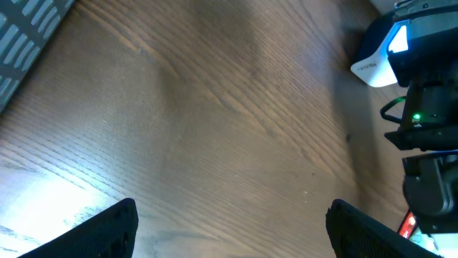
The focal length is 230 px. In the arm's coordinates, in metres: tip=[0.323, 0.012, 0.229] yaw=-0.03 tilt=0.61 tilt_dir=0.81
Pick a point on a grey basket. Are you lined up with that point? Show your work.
Grey basket: pixel (31, 17)
Going straight down, the gripper lands at: (154, 151)
Offset right in the image ≈ -0.109 m
Offset up in the image ≈ 0.124 m
Image right, in the arm's axes = (cos(yaw), sin(yaw)) = (cos(-0.03), sin(-0.03)) = (1.000, -0.030)
Image up, in the arm's axes = (-sin(yaw), cos(yaw)) = (0.030, 1.000)
Move = offset right × image right + offset up × image up = -0.109 × (1.000, -0.030) + 0.124 × (0.030, 1.000) = (-0.105, 0.127) m
New position = tip + move = (0.323, 0.012) + (-0.105, 0.127) = (0.218, 0.139) m
Distance to move = √((-0.105)² + 0.127²) = 0.165 m
Lined up (within 0.02 m)? 0.165 ≥ 0.02, so no
